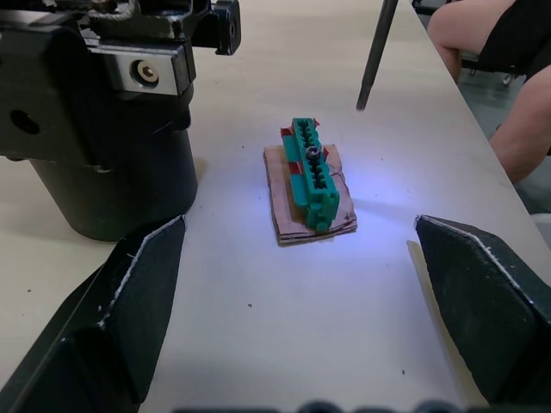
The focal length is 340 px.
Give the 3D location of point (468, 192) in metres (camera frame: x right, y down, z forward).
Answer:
(0.074, -0.005, 0.131)

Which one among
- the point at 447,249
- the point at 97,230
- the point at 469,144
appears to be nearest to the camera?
the point at 447,249

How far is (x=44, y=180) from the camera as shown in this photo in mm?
99

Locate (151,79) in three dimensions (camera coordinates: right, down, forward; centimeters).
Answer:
(-2.8, -2.8, 7.4)

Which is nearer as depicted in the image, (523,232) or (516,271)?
(516,271)

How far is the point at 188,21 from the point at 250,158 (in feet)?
0.239

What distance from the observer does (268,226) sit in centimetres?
11.7

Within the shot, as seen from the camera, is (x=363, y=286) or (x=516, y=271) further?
(x=363, y=286)

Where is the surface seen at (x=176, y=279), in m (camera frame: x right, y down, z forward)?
(-0.030, 0.022, 0.101)

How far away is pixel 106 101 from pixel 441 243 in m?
0.088

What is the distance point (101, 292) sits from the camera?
0.063 meters

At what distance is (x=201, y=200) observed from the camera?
12.5 centimetres

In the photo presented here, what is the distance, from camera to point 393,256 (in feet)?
0.357

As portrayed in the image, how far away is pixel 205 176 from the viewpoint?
0.135m

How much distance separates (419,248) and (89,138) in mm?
100

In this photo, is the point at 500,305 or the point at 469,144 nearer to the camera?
the point at 500,305

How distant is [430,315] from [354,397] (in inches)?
1.29

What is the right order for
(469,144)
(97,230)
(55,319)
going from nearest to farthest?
1. (55,319)
2. (97,230)
3. (469,144)

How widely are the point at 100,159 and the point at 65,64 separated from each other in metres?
0.021

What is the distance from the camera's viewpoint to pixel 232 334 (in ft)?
0.296

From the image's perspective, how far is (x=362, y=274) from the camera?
0.104m

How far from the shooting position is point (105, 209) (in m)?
0.100
